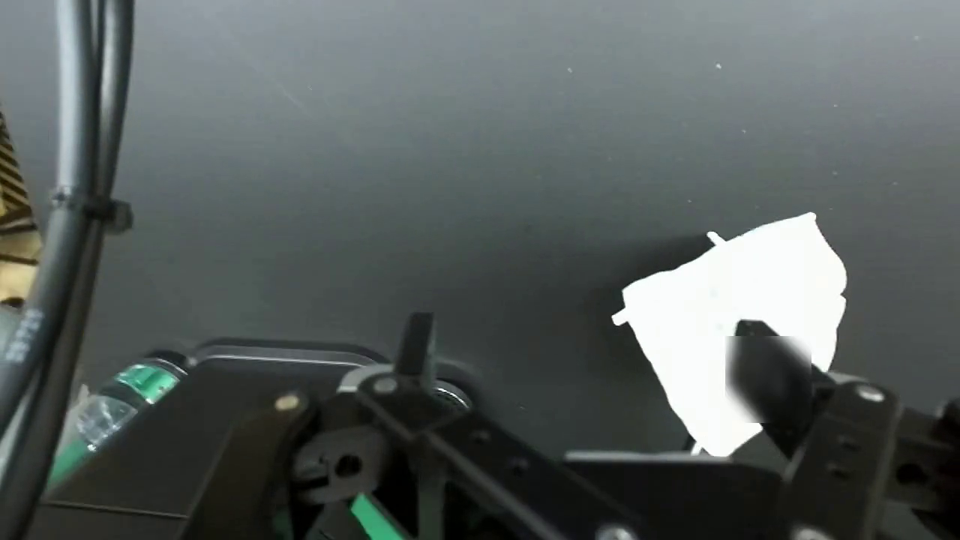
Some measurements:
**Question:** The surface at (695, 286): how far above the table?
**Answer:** About 9.8 cm.

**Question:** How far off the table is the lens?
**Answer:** About 51.2 cm.

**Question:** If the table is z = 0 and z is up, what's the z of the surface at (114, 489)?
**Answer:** About 22.6 cm.

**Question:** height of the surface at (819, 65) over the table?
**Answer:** About 0.0 cm.

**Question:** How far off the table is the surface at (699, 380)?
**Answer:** About 11.4 cm.

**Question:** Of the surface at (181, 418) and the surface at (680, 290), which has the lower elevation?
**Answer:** The surface at (680, 290).

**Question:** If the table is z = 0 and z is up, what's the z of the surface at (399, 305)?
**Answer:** About 0.0 cm.

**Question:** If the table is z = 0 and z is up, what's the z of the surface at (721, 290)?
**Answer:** About 11.3 cm.

